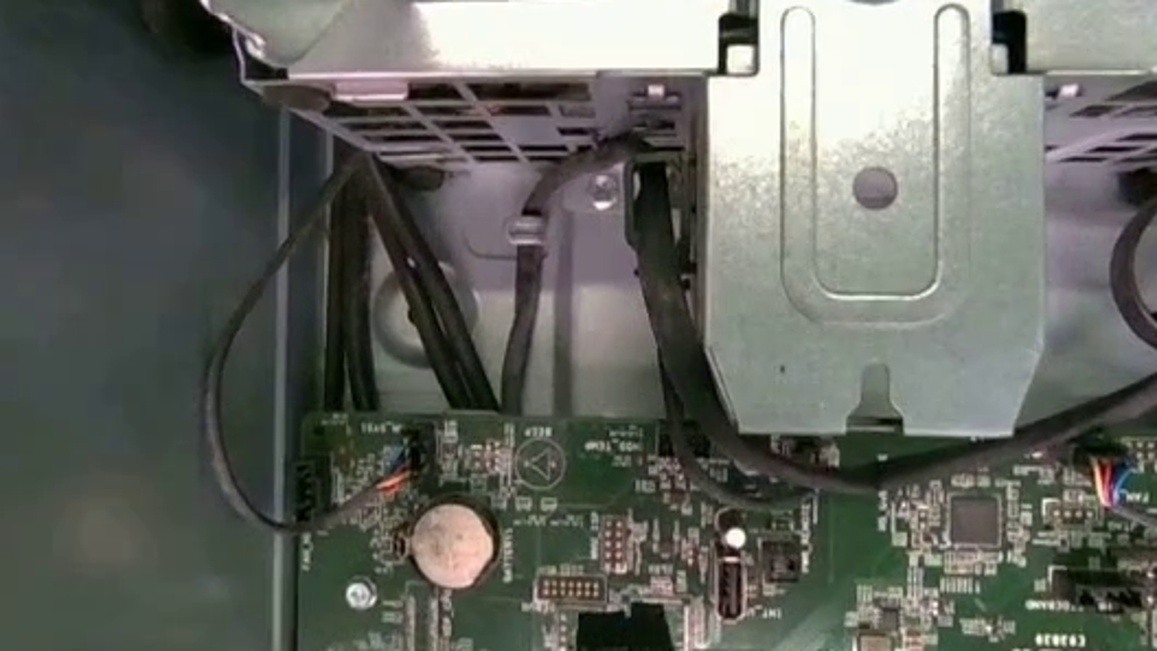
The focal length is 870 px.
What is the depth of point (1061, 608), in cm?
20.0
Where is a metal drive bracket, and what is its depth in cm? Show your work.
Location: (873, 213)
Endpoints: (704, 134), (1041, 134)
Size in the image = 1041 - 704 = 337 px
Actual size ≈ 4.8 cm
Depth = focal length * actual size / size in the image = 870 * 4.8 / 337 = 12.4 cm
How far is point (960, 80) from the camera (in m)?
0.125
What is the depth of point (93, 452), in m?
0.141
